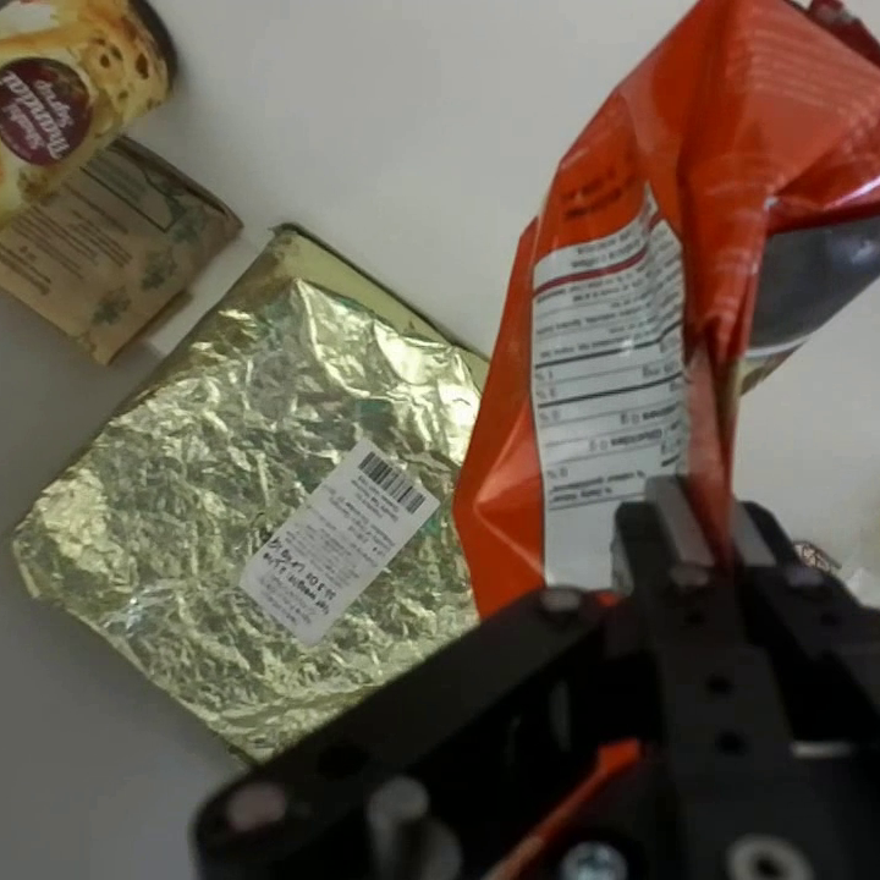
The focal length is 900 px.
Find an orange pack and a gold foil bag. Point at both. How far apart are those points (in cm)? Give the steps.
Orange pack: at (760, 169), depth ≈ 14.2 cm
Gold foil bag: at (309, 370), depth ≈ 53.3 cm
Offset across the image ≈ 16.3 cm
Depth offset = 53.3 − 14.2 = 39.1 cm
Distance = √(offset across the image² + depth offset²) = √(16.3² + 39.1²) = 42.4 cm
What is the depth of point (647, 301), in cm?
16.5
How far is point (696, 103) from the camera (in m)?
0.15
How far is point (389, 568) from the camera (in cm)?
51.9
